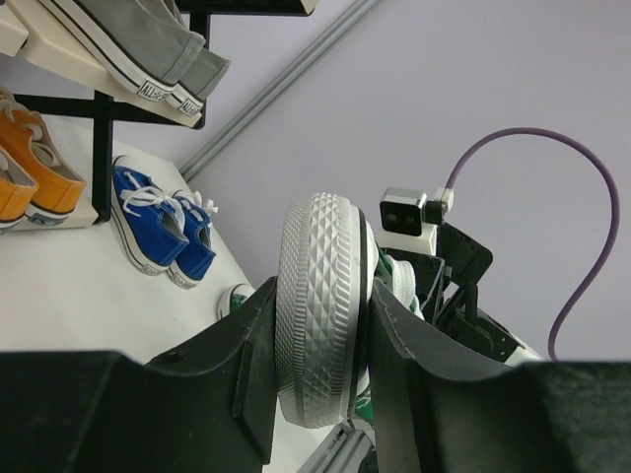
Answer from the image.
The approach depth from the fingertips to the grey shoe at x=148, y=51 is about 258 mm.
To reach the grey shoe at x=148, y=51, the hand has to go left.
